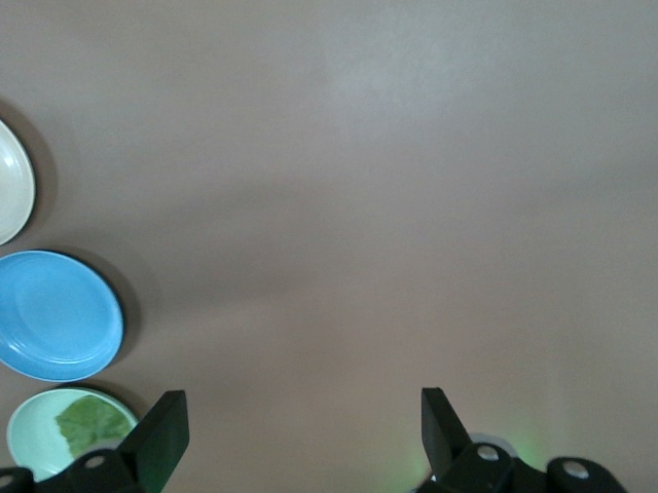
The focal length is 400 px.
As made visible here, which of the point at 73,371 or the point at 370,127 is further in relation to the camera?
the point at 73,371

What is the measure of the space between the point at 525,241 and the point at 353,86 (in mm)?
314

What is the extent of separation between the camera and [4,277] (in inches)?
21.28

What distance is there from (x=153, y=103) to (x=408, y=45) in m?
0.32

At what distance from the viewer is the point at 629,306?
57.8cm

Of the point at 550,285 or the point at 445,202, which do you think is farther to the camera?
the point at 550,285

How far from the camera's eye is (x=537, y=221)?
54.0 centimetres

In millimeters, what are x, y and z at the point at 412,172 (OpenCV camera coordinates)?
(106, -99, 519)

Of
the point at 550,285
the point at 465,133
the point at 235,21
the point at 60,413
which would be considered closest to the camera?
the point at 235,21

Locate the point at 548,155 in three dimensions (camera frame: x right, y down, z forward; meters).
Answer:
(0.283, -0.121, 0.515)

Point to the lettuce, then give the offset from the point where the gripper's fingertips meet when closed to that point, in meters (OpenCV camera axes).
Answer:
(90, 421), offset (-0.354, 0.204, 0.434)

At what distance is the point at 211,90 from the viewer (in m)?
0.49

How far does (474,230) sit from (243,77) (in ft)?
1.18

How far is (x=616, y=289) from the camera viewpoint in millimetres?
570

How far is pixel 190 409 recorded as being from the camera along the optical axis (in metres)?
0.61

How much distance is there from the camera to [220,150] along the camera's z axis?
506mm

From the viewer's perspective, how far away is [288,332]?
22.80 inches

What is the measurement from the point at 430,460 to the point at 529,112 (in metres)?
0.49
